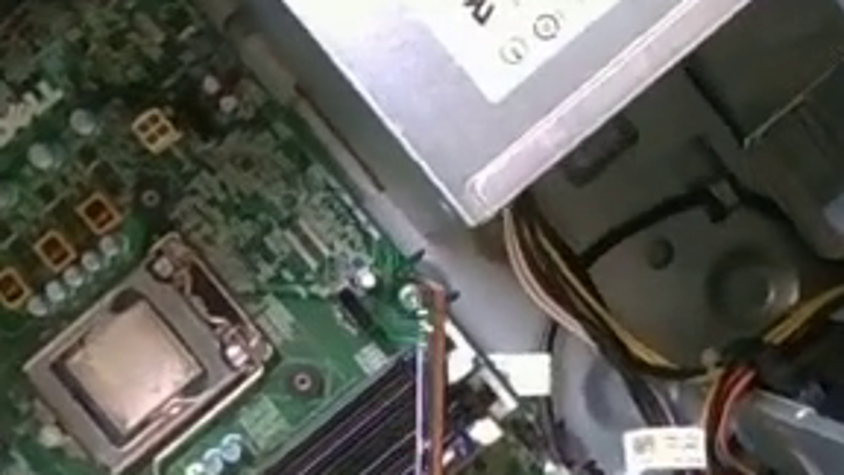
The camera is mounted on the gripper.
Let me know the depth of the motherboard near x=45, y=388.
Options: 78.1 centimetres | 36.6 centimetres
36.6 centimetres
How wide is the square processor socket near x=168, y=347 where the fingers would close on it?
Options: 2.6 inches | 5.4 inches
2.6 inches
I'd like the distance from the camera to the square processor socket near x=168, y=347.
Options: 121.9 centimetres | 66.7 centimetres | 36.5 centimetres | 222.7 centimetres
36.5 centimetres
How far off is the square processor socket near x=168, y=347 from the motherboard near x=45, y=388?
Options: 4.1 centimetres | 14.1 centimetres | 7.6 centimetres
4.1 centimetres
